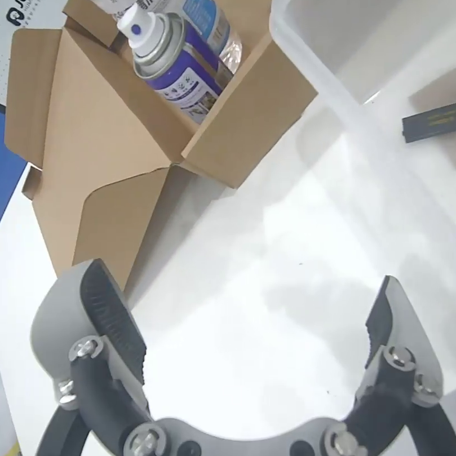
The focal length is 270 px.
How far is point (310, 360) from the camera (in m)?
0.191
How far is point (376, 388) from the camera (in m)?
0.075
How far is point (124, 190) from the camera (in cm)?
17.3
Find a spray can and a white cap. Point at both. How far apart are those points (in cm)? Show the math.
Spray can: pixel (172, 56), depth: about 14.9 cm
White cap: pixel (139, 25), depth: about 13.8 cm
Difference across the image: about 1.9 cm
Depth difference = 14.9 - 13.8 = 1.1 cm
Total distance = sqrt(difference across the image^2 + depth difference^2) = sqrt(1.9^2 + 1.1^2) = 2.2 cm
